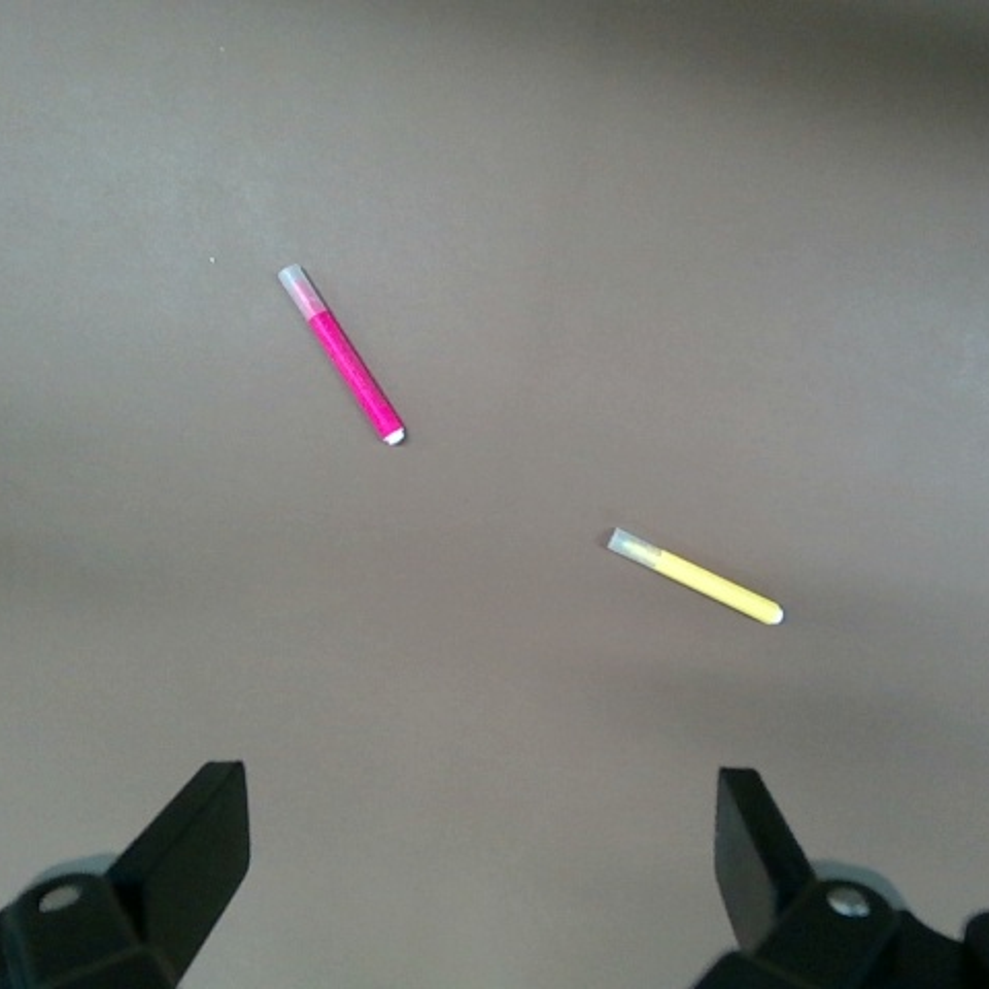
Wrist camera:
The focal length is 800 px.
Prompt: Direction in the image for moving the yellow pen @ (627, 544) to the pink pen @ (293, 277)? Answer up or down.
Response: Up.

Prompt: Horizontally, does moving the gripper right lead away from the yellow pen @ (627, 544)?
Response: No.

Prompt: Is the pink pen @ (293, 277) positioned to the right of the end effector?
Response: No.

